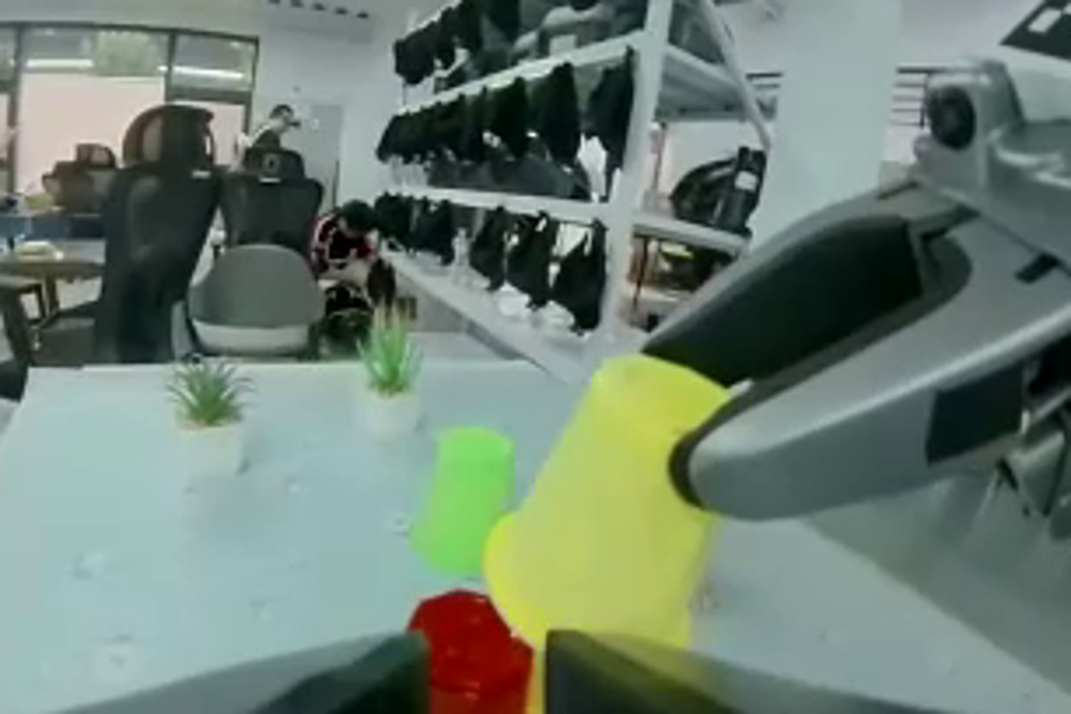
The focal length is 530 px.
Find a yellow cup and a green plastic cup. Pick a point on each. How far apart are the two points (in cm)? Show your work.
Yellow cup: at (600, 551), depth ≈ 13.0 cm
Green plastic cup: at (467, 498), depth ≈ 31.6 cm
Gap in the image plane ≈ 4.8 cm
Depth gap = 31.6 − 13.0 = 18.6 cm
Total distance = √(gap in the image plane² + depth gap²) = √(4.8² + 18.6²) = 19.2 cm
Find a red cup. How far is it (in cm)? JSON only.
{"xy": [474, 663], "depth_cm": 16.5}
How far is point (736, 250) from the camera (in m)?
1.445
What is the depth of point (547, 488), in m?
0.145
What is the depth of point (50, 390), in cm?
45.2
